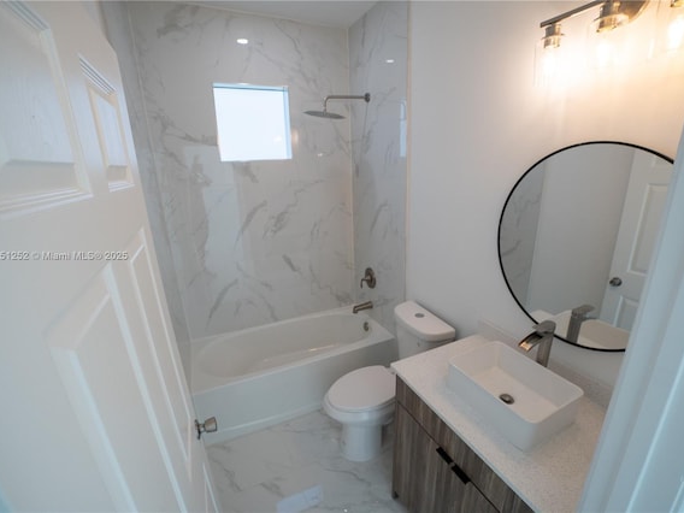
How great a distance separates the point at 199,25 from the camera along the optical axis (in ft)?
6.82

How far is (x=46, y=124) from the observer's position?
0.34m

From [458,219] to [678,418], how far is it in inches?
51.2

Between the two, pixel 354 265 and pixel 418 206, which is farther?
pixel 354 265

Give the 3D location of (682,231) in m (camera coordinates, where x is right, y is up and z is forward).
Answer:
(0.39, 0.03, 0.34)

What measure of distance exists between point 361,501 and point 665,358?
1.71m

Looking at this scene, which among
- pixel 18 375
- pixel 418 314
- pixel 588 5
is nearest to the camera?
pixel 18 375

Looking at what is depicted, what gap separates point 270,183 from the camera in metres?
2.48

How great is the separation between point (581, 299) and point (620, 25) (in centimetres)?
86

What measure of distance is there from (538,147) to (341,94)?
1763 mm

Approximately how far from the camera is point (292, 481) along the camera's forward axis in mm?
1746

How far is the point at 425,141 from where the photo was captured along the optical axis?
1721 millimetres

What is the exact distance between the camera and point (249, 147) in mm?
2431

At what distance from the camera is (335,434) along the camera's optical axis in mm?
2026

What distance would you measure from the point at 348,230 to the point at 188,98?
4.95 feet

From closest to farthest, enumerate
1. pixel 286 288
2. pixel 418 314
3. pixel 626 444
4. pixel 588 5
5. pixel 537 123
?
pixel 626 444, pixel 588 5, pixel 537 123, pixel 418 314, pixel 286 288

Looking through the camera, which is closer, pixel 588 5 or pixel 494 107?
pixel 588 5

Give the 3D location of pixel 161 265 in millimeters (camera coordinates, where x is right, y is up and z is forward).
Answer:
(-1025, -50, 1871)

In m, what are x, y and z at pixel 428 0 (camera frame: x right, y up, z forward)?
(0.43, 1.28, 1.55)

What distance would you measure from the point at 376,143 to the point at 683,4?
5.33 ft

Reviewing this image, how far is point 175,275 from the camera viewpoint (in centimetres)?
232

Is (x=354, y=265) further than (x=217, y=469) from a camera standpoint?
Yes

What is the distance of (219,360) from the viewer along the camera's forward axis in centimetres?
247
